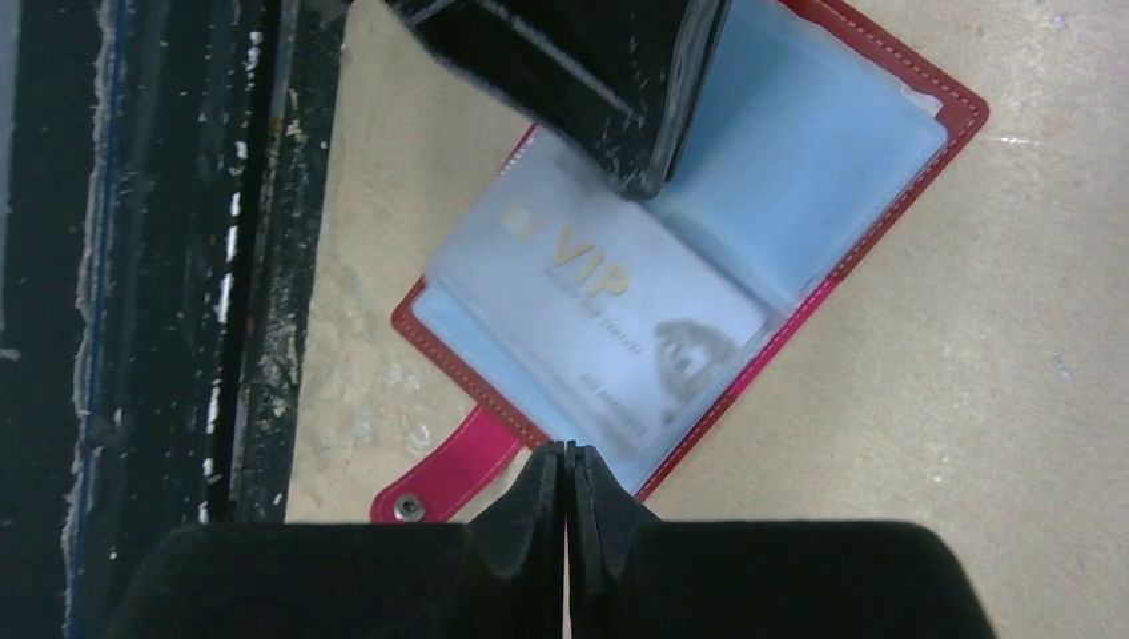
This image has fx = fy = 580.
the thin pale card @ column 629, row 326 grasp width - 6 centimetres
